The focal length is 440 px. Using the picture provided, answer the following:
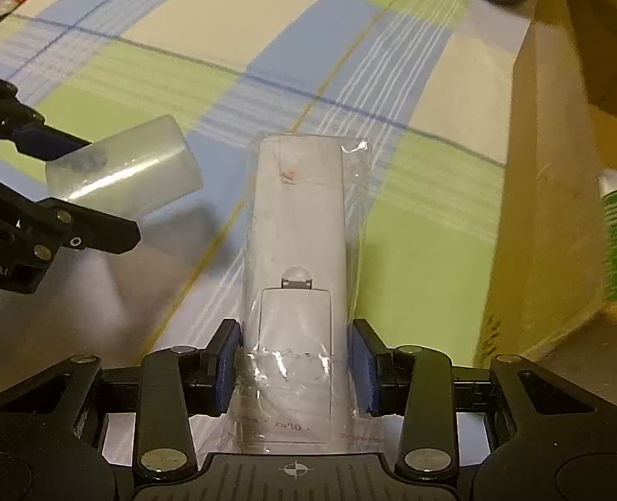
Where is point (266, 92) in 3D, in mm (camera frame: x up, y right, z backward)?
(126, -33, -346)

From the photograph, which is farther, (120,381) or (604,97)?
(604,97)

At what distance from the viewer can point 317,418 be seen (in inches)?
5.05

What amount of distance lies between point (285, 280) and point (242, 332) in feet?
0.073

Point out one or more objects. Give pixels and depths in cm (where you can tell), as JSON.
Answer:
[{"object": "clear plastic bag", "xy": [297, 222]}, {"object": "cardboard box", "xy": [555, 168], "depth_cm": 19.4}, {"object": "cup", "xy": [140, 162], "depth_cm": 19.6}]

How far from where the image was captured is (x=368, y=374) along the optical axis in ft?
0.341

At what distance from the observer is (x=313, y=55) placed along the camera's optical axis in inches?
14.71

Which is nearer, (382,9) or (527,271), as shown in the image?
(527,271)

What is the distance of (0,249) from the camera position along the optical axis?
0.395ft

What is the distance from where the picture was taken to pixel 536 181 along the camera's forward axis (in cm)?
22.5

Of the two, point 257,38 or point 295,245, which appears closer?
point 295,245

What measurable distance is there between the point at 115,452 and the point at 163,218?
147 mm

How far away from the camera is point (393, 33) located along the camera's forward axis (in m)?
0.402

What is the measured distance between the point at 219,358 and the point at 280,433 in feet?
0.120

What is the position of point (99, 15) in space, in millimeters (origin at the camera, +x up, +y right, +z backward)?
(250, -224, -402)

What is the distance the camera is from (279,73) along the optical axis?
359 mm

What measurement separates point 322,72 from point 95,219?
253 millimetres

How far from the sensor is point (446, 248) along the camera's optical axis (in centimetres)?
28.0
